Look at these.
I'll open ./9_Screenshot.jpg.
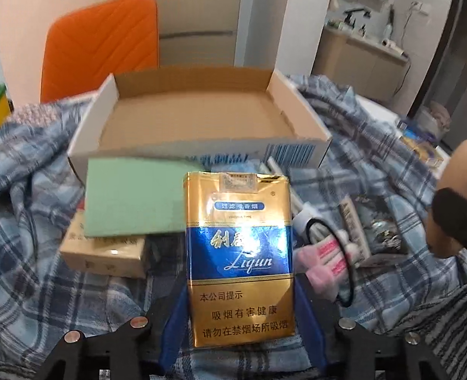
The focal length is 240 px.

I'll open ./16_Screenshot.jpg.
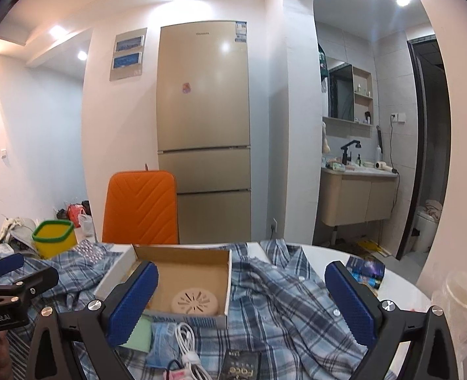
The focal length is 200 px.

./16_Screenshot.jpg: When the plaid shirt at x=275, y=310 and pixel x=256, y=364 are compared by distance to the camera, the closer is pixel x=256, y=364.
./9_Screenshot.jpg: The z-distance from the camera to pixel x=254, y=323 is 98mm.
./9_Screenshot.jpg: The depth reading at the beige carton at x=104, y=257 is 116mm.
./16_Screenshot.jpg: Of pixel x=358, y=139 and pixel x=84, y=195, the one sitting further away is pixel x=84, y=195.
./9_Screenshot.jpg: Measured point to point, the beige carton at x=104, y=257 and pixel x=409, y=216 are 267mm apart.
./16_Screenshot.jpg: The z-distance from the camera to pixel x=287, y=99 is 1133mm.
